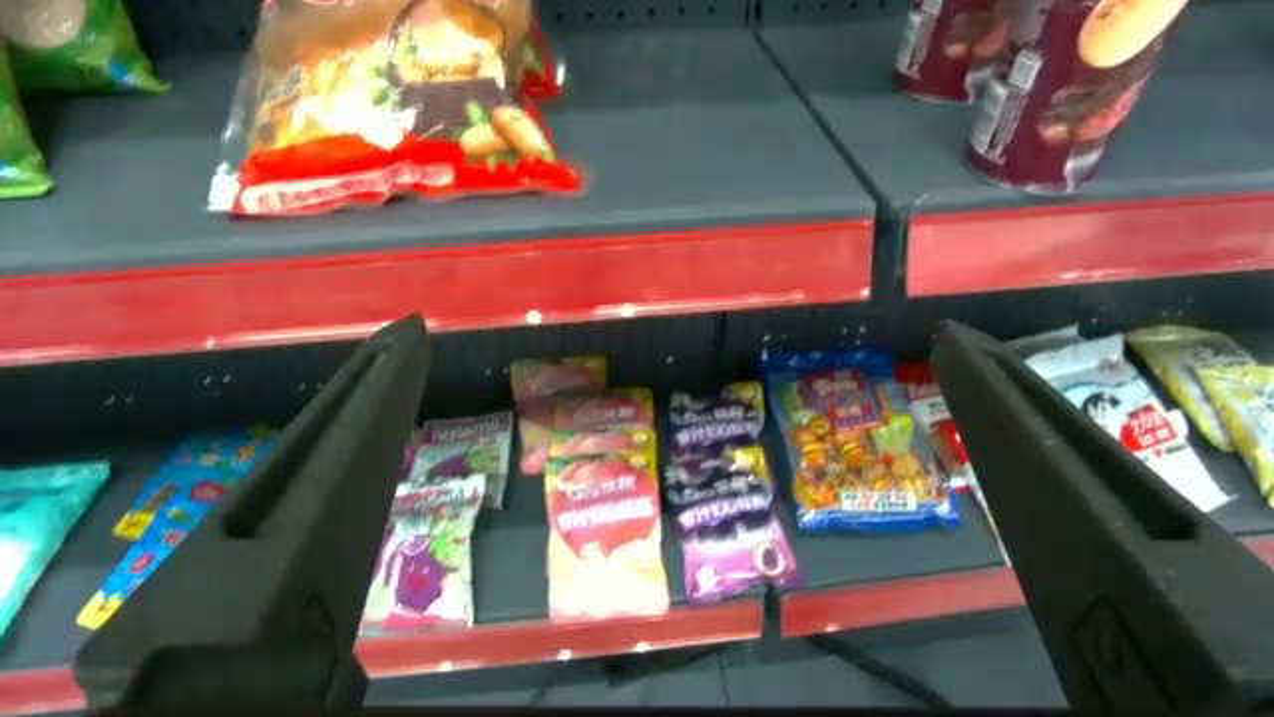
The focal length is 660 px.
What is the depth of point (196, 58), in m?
0.496
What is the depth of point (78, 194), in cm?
35.0
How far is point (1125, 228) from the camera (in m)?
0.334
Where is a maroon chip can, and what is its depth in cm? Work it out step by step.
Pixel: (1063, 88)
Endpoints: (1003, 59), (1132, 106)
Apparent span = sqrt((1132 - 1003)^2 + (106 - 59)^2) = 137 px
True span: about 6.1 cm
Depth = focal length * true span / apparent span = 660 * 6.1 / 137 = 29.4 cm
